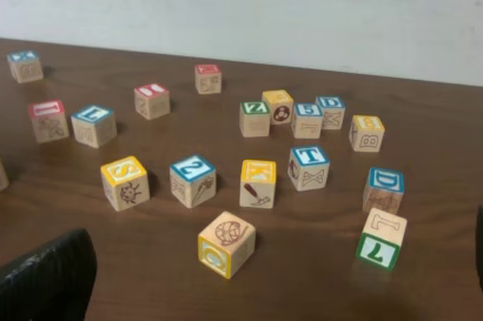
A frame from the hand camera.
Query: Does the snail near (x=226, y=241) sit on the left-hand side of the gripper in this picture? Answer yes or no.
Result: Yes
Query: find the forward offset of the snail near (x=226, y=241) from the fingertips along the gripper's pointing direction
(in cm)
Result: Around 13.7 cm forward.
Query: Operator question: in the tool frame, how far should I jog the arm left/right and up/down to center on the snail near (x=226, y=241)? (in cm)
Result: Go 4.0 cm left and 11.4 cm down.
